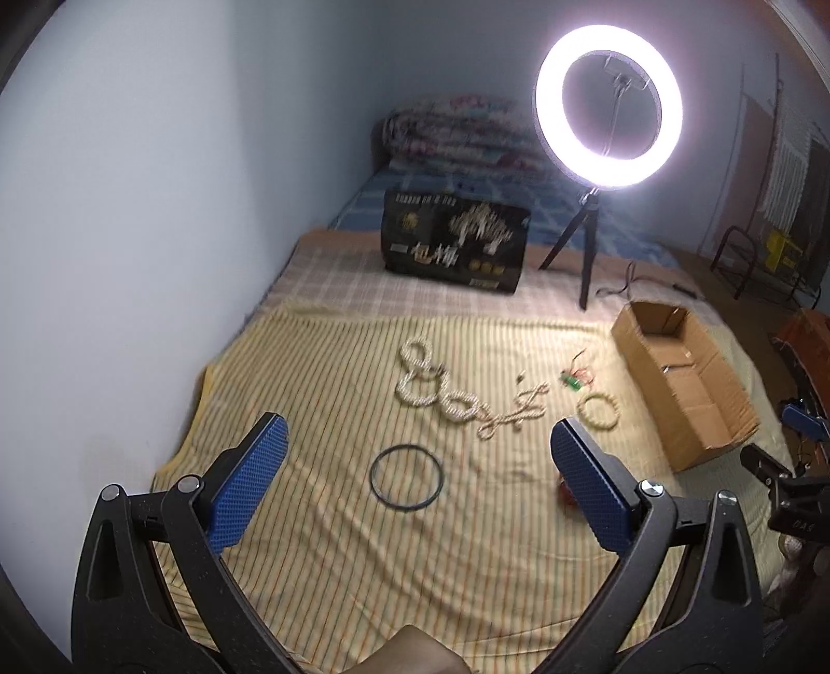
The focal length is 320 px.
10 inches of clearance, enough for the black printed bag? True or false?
True.

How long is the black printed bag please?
About 9.4 inches, I think.

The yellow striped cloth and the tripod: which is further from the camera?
The tripod, it's more distant.

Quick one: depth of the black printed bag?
19.7 inches from the camera.

